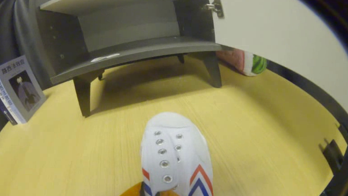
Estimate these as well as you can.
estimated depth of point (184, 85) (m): 0.14
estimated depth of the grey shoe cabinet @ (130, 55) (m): 0.09
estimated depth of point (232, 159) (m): 0.07
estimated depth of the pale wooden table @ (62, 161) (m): 0.06
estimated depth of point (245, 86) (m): 0.13
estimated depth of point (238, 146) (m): 0.07
